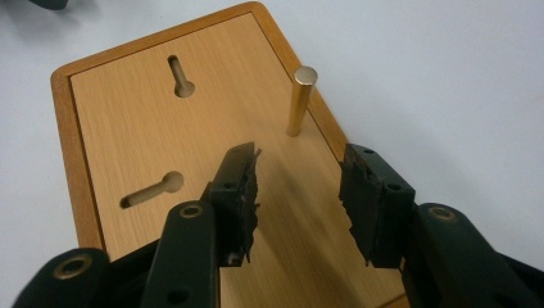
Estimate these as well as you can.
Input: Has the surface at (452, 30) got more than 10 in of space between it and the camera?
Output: No.
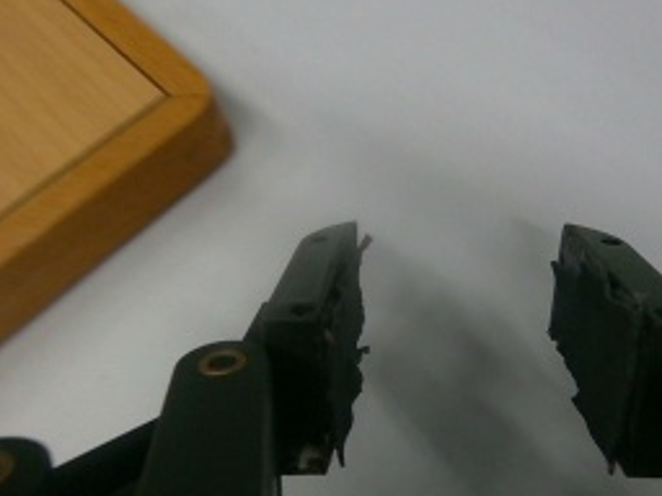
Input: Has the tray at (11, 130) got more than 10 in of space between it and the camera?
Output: No.
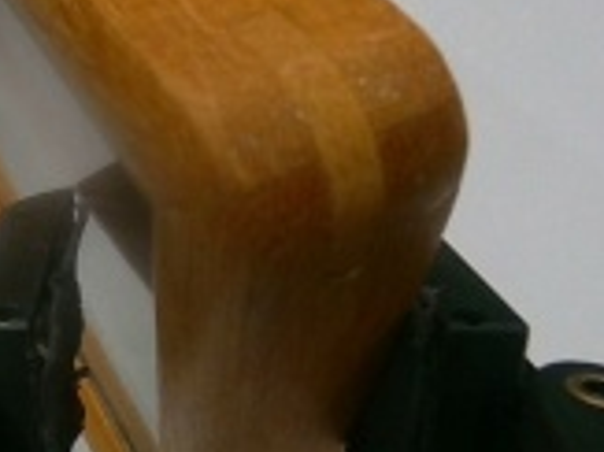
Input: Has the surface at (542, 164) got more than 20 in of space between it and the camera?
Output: No.
